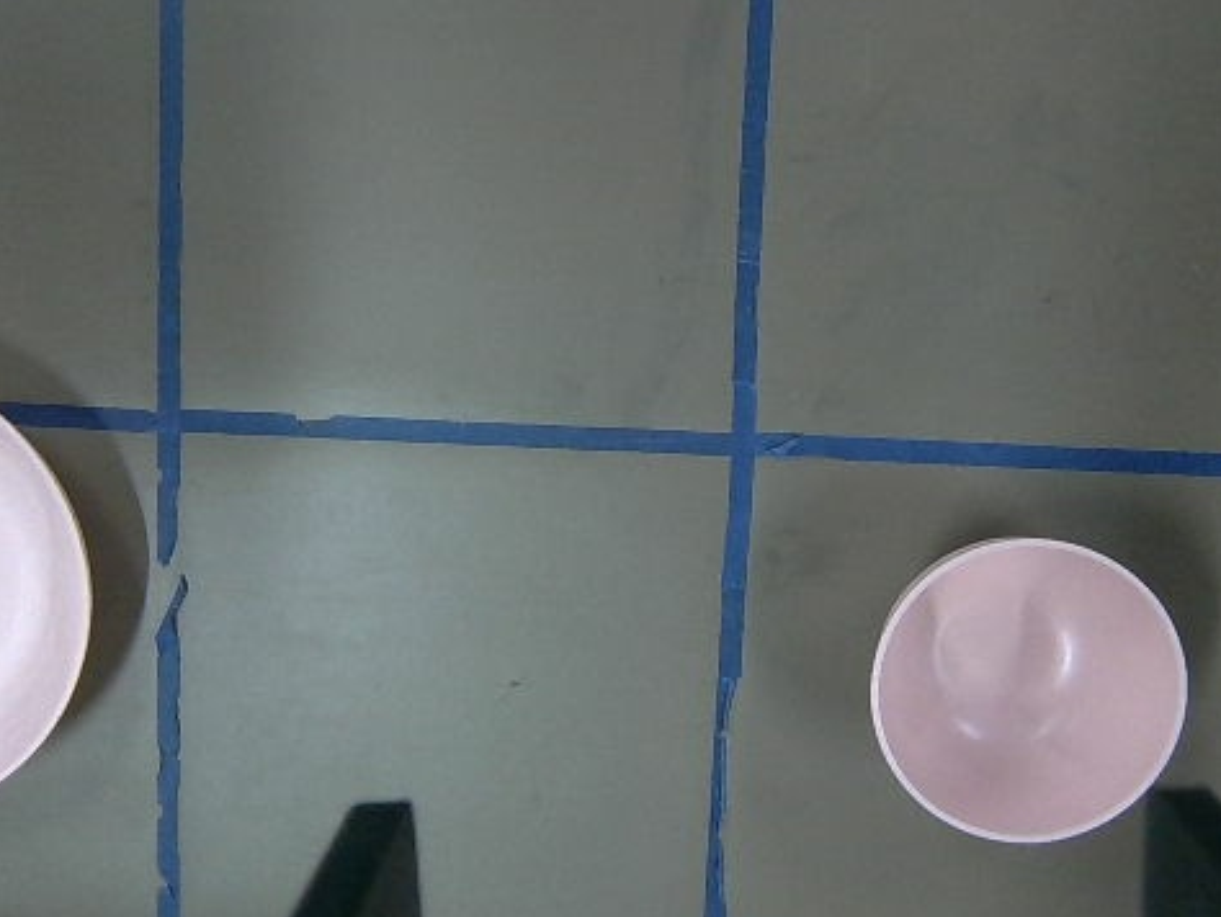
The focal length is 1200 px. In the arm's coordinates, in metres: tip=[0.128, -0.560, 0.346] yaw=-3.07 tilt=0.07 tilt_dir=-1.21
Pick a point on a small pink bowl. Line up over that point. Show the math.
Small pink bowl: at (1029, 683)
Going straight down, the gripper lands at: (738, 497)
Error right in the image ≈ 0.121 m
Error up in the image ≈ -0.084 m
Image right, in the arm's axes = (cos(yaw), sin(yaw)) = (cos(-3.07), sin(-3.07)) = (-0.997, -0.072)
Image up, in the arm's axes = (-sin(yaw), cos(yaw)) = (0.072, -0.997)
Move = error right * image right + error up * image up = 0.121 * (-0.997, -0.072) + (-0.084) * (0.072, -0.997) = (-0.127, 0.075) m
Goal = tip + move = (0.128, -0.560) + (-0.127, 0.075) = (0.001, -0.485) m
Distance to move = sqrt((-0.127)^2 + 0.075^2) = 0.147 m
Lined up before moving (within 0.02 m)? 0.147 >= 0.02, so no
